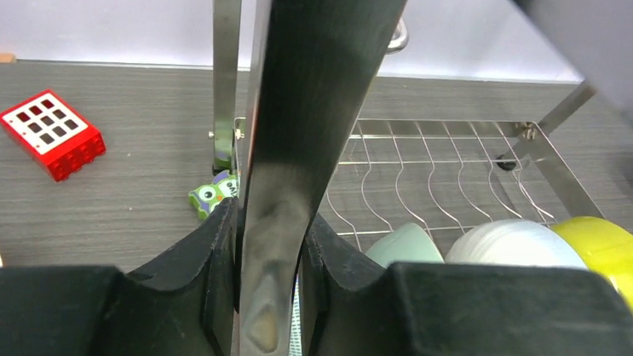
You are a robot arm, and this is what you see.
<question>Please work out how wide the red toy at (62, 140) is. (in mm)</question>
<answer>67 millimeters</answer>
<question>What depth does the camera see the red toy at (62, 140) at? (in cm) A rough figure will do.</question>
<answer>38 centimeters</answer>
